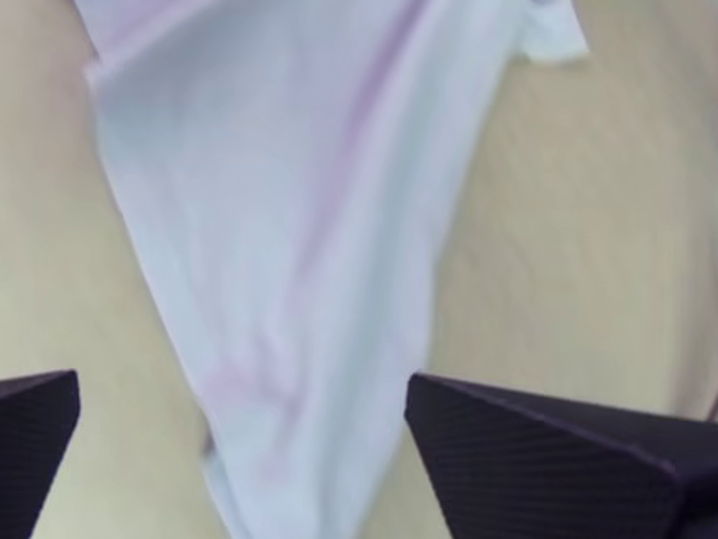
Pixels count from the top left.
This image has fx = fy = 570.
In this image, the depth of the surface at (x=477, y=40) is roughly 346 millimeters.
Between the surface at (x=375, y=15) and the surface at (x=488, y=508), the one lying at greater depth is the surface at (x=375, y=15).
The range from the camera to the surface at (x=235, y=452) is 234 millimeters.
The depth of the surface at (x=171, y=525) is 216 millimeters.
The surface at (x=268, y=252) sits 256 millimeters from the camera.
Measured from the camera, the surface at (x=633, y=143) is 415 millimeters away.
